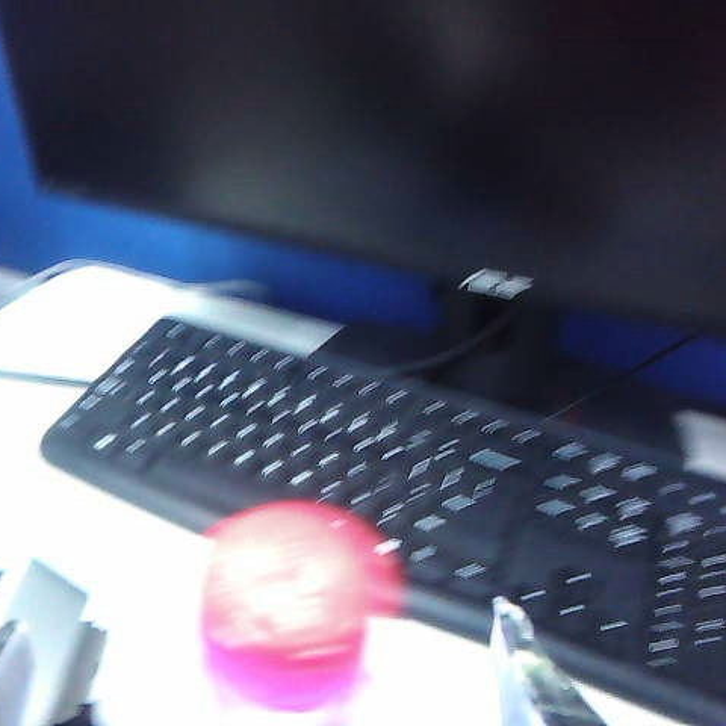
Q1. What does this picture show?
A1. A blurry view of a black keyboard on a white surface in front of a dark monitor, with a rounded red and pink object in the foreground and a blue background.

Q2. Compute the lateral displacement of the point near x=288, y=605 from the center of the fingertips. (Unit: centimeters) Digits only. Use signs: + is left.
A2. -0.3

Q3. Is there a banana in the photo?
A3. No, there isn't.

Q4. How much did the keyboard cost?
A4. The photo can't tell.

